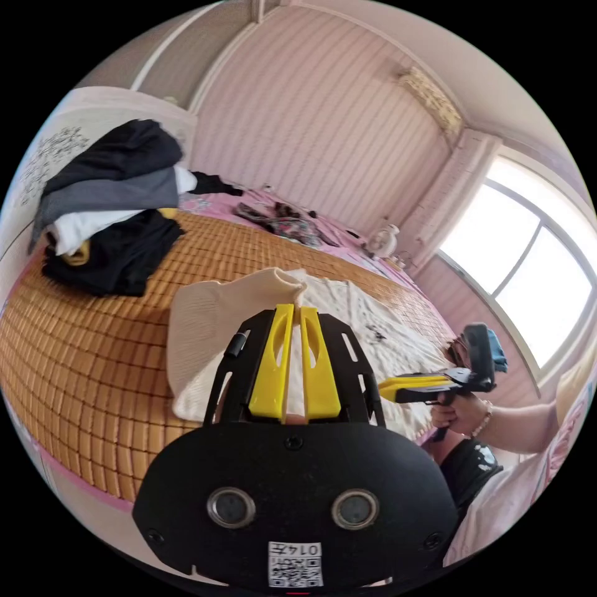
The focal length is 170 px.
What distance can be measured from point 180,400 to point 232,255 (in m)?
0.505

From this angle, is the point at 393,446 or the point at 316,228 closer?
the point at 393,446

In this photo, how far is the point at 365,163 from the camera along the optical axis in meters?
1.741

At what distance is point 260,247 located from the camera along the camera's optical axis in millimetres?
731

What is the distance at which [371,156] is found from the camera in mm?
1676

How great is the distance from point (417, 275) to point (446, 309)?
65.8 centimetres

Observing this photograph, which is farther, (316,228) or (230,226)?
(316,228)

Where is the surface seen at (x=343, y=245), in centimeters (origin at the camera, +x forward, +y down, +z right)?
(135.9, -47.2, 34.6)

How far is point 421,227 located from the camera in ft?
6.890

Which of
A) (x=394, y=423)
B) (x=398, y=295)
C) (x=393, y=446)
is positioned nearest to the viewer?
(x=393, y=446)

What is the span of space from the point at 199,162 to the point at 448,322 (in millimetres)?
3546

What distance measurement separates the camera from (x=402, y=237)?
2394mm

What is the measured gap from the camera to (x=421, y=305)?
4.104 feet

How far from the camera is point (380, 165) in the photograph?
176.8 cm

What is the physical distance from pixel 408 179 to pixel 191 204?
109.98 inches

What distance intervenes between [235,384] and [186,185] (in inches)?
22.82

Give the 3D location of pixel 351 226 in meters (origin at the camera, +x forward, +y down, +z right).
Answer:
(2.364, -1.133, 0.742)

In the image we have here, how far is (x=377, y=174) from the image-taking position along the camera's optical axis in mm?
1855

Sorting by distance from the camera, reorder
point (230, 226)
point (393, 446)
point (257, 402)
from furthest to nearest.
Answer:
point (230, 226) > point (257, 402) > point (393, 446)

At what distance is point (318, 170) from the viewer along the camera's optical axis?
1.766 metres

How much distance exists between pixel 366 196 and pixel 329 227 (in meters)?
1.083

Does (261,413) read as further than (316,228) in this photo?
No

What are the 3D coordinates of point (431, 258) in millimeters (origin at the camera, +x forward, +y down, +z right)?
(2018, -643, 1851)
